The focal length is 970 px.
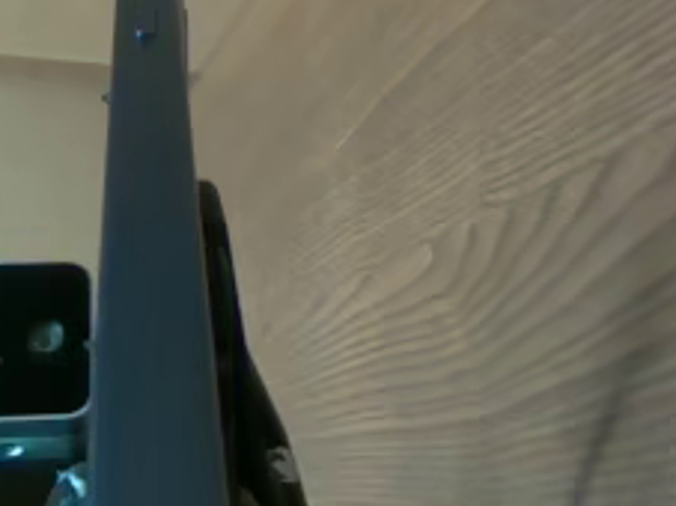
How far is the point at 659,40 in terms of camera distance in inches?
12.86

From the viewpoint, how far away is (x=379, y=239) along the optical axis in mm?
528

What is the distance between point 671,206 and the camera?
1.060ft

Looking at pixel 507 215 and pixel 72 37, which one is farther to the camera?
pixel 72 37

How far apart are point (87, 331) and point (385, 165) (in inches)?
12.42

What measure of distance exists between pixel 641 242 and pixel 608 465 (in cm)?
7.9

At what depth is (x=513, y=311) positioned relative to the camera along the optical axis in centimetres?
40.9

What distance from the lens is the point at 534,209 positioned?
394mm

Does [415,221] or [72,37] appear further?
[72,37]

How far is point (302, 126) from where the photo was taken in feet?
2.09

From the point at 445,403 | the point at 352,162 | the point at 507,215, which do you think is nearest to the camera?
the point at 507,215

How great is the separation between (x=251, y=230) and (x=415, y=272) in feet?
0.92

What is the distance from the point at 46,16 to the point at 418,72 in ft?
1.34

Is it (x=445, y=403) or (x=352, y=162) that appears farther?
(x=352, y=162)

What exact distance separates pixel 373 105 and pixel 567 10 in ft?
0.57

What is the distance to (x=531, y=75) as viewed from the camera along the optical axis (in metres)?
0.39

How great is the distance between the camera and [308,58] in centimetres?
62.4

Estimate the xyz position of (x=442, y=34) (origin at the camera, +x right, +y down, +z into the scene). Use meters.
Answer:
(0.047, -0.103, 0.458)

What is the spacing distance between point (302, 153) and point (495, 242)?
242mm

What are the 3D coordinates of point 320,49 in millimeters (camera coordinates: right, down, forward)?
(-12, -129, 607)

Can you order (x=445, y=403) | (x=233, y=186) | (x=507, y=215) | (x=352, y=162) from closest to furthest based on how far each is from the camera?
1. (x=507, y=215)
2. (x=445, y=403)
3. (x=352, y=162)
4. (x=233, y=186)

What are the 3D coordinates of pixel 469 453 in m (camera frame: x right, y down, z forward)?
(0.055, 0.086, 0.441)

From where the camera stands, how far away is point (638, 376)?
340 millimetres
